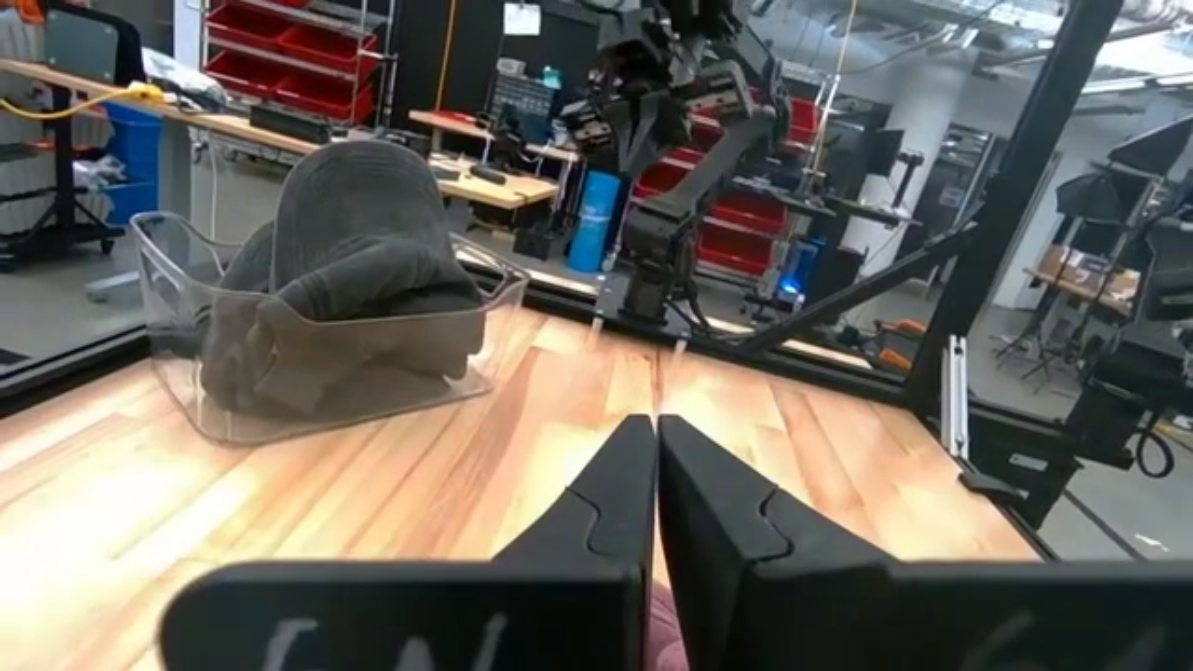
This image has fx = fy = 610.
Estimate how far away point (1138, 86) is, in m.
4.324
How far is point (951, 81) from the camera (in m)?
4.460
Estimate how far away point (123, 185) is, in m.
2.787
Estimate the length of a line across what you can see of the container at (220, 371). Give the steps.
Real size: about 29.8 cm
Edge pixels: (147, 324), (503, 353)
Apparent size = sqrt((503 - 147)^2 + (353 - 324)^2) = 357 px
